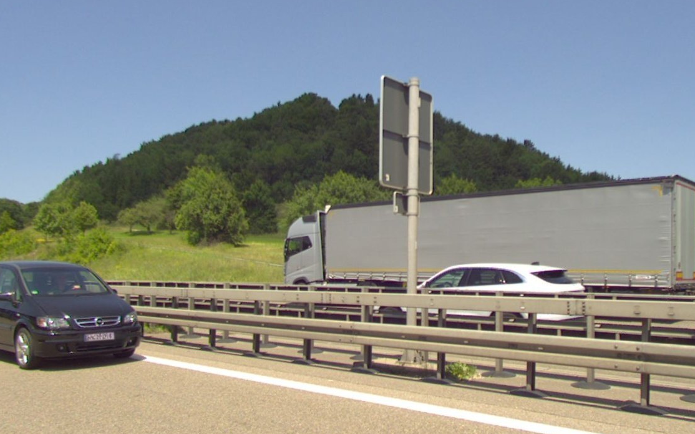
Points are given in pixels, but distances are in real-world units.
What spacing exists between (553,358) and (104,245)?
72.4 m

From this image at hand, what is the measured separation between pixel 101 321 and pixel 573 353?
736 cm

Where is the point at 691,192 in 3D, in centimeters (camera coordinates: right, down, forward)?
(921, -64, 1635)

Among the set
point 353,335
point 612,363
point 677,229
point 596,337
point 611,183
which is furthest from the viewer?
point 611,183

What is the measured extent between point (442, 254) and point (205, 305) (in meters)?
10.2

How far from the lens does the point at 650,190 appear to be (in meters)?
17.1

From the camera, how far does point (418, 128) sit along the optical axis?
943cm

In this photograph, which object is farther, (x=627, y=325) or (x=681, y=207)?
(x=681, y=207)

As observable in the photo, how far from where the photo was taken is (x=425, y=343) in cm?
795

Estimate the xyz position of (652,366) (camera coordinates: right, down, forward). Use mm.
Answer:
(2996, 1428, 5924)

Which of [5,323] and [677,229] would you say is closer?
[5,323]

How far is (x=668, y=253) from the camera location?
1665cm

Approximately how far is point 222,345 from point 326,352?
2601 mm

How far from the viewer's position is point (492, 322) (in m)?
9.28

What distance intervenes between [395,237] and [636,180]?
8.89 m

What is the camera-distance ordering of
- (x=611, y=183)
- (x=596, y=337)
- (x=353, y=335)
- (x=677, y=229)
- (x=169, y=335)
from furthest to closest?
(x=611, y=183), (x=677, y=229), (x=169, y=335), (x=353, y=335), (x=596, y=337)

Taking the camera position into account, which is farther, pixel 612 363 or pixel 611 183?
pixel 611 183

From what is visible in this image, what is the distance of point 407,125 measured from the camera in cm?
955

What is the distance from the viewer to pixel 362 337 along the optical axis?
341 inches

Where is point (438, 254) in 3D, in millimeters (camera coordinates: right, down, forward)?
(3233, 1283, 21888)

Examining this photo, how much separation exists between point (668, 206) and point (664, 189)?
0.47 metres

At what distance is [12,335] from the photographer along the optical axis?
9.52 metres

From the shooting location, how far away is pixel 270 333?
9.98 meters
